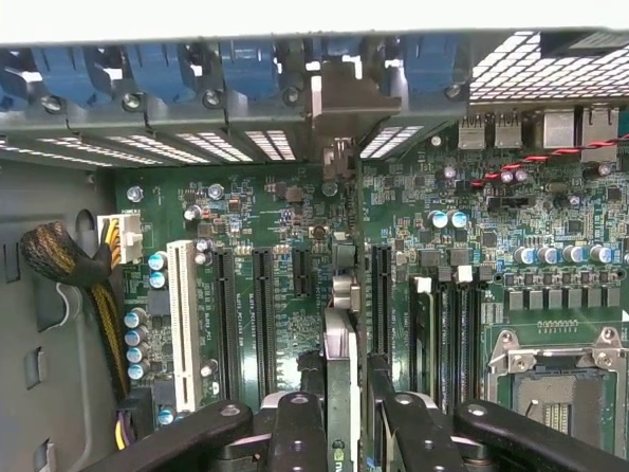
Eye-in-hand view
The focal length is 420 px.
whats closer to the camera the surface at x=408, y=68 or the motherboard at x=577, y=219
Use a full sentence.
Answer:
The surface at x=408, y=68 and the motherboard at x=577, y=219 differ in depth, and the closer of them is the surface at x=408, y=68.
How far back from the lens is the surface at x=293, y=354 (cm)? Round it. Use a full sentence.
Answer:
From the lens, the surface at x=293, y=354 is about 22 cm away.
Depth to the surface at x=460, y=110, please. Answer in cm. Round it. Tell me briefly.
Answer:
The depth of the surface at x=460, y=110 is 11 cm.
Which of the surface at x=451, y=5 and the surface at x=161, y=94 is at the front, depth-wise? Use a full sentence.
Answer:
Out of the surface at x=451, y=5 and the surface at x=161, y=94, closest to the camera is the surface at x=451, y=5.
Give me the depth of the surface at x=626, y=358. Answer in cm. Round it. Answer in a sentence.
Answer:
The distance between the camera and the surface at x=626, y=358 comes out to 22 cm.
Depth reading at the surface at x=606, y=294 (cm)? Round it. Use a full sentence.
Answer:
Measured from the camera, the surface at x=606, y=294 is 21 cm away.
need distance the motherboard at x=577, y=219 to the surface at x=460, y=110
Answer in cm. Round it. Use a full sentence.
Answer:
The motherboard at x=577, y=219 and the surface at x=460, y=110 are 15 cm apart.
